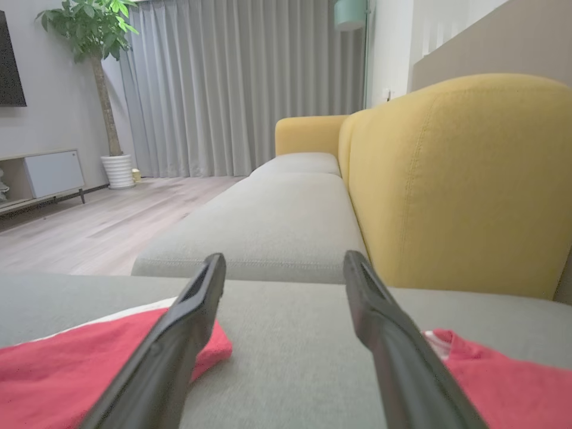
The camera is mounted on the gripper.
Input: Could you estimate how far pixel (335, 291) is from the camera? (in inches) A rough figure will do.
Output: Estimated at 17 in.
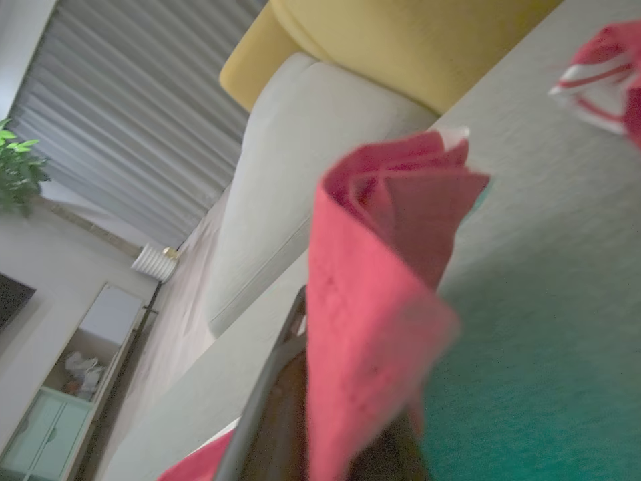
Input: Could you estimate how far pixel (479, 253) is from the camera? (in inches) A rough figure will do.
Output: Estimated at 7 in.
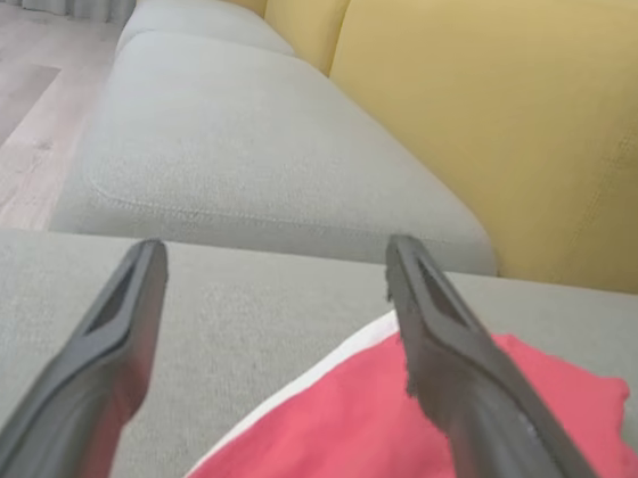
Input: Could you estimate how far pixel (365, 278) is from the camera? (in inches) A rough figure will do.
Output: Estimated at 19 in.
